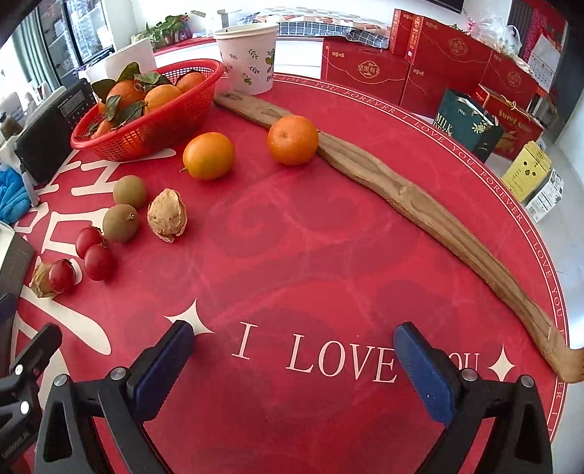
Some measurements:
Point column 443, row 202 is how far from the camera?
15.3 cm
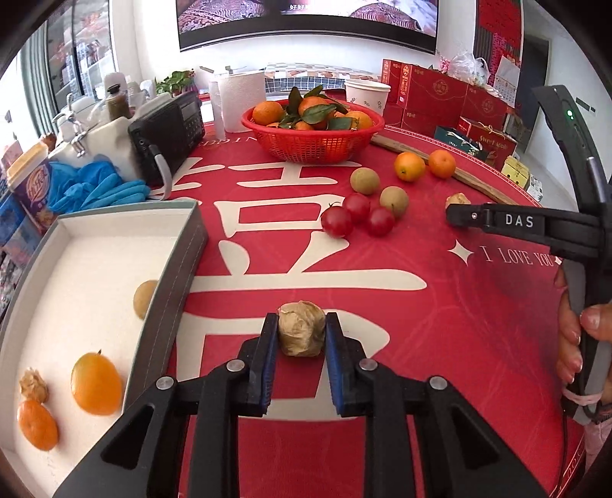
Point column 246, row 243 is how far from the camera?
17.0 cm
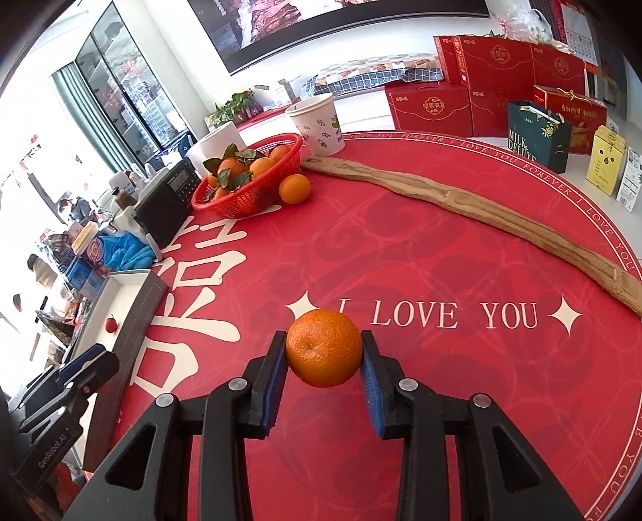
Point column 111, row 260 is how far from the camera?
34.6 cm
